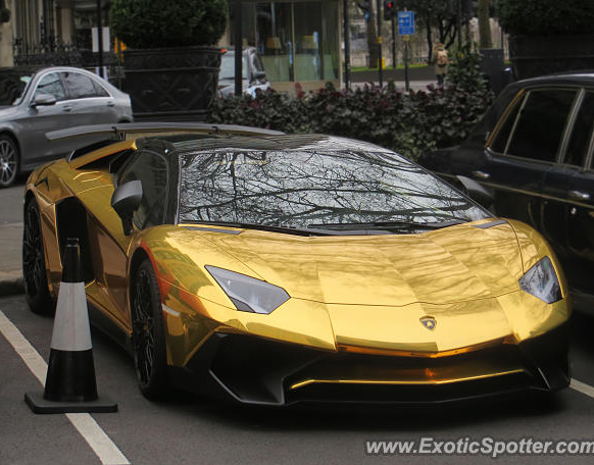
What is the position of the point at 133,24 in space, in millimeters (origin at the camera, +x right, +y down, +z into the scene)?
(-1802, -2284, 13482)

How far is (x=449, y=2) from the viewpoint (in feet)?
116

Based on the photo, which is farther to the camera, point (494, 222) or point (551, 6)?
point (551, 6)

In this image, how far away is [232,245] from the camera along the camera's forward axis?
5.66 metres

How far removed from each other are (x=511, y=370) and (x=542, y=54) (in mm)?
8342

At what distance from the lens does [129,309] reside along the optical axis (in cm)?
607

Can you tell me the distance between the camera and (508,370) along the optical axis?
17.3ft

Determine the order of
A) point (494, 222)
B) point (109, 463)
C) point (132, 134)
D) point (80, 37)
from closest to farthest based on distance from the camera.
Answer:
1. point (109, 463)
2. point (494, 222)
3. point (132, 134)
4. point (80, 37)

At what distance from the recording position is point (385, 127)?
40.9ft

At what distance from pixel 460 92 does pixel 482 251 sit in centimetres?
686

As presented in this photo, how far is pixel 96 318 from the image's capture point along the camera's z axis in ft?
22.6

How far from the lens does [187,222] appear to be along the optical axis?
5997mm

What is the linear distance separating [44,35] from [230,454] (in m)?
43.2

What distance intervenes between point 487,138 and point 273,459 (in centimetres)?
376

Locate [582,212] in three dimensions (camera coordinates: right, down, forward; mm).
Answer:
(1575, -110, 6767)

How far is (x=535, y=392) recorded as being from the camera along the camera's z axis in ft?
17.6

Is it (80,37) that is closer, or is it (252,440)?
(252,440)

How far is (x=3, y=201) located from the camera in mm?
14396

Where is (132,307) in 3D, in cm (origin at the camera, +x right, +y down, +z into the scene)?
(-81, 37, 601)

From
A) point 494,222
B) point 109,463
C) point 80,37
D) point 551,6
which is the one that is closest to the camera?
point 109,463

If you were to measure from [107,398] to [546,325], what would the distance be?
2039 millimetres

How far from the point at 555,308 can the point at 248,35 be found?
3767 cm

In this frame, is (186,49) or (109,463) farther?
(186,49)
